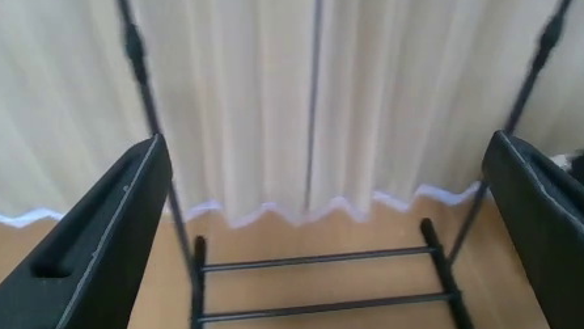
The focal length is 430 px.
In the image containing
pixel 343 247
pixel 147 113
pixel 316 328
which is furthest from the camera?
pixel 343 247

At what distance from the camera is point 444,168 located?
145.1 centimetres

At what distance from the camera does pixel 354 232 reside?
1440mm

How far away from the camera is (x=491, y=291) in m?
1.273

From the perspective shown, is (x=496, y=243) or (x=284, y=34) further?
(x=496, y=243)

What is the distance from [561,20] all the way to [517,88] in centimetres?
48.6

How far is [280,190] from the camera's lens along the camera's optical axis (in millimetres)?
1428

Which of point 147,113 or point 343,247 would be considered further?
point 343,247

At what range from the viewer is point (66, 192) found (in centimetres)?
139.1

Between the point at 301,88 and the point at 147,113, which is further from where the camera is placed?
the point at 301,88

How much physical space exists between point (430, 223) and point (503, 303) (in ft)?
1.062

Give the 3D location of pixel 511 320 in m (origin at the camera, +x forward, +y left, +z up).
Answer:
(1.207, -0.629, -0.446)

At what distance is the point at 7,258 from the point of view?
139.2 centimetres

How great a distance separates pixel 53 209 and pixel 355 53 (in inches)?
43.95

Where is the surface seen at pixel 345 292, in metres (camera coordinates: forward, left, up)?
(1.274, -0.160, -0.381)

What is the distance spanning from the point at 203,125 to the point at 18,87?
1.554 feet

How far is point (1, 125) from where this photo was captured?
3.876ft

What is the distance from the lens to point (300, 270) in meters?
1.332

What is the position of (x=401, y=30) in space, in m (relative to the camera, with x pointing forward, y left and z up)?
(1.046, -0.270, 0.329)

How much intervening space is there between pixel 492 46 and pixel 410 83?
229 mm

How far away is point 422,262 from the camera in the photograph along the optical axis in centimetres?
135.0

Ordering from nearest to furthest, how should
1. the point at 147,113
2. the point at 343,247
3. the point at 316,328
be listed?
1. the point at 147,113
2. the point at 316,328
3. the point at 343,247

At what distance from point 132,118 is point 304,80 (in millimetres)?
504
